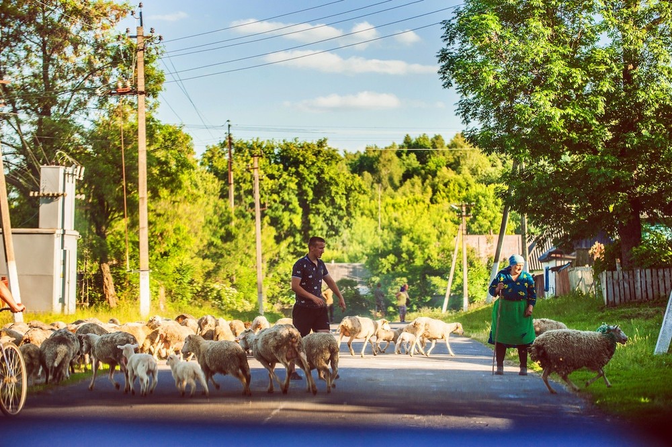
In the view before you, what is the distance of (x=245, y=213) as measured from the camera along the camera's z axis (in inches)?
2510

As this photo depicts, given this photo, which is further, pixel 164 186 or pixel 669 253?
pixel 164 186

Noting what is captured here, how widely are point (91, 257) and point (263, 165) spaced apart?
1087 inches

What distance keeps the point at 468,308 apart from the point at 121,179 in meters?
20.5

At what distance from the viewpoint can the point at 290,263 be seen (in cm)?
6250

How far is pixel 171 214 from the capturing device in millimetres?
41531

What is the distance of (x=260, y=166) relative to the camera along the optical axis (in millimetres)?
64062

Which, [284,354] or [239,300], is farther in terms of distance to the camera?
[239,300]

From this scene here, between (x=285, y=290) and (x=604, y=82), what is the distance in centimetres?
3762

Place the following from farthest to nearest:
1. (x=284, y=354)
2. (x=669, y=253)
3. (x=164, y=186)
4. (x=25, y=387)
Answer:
(x=164, y=186)
(x=669, y=253)
(x=284, y=354)
(x=25, y=387)

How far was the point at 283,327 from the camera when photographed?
11.9 metres

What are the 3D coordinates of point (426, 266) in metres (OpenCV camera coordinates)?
(6.97, 3.32, 71.44)

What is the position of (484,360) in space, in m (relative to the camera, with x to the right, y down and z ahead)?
(2.81, 2.60, 17.58)

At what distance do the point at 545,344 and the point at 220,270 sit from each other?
1548 inches

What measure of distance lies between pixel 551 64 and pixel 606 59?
172 centimetres

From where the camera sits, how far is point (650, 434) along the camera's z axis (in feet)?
28.5

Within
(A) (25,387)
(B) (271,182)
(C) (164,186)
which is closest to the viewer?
(A) (25,387)

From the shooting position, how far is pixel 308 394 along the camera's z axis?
11.5 meters

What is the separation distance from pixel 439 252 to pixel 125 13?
35.9 meters

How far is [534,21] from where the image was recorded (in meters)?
29.0

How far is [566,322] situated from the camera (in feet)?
87.6

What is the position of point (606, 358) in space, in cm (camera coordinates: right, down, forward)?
(355, 177, 1216)

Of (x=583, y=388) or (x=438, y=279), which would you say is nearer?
(x=583, y=388)
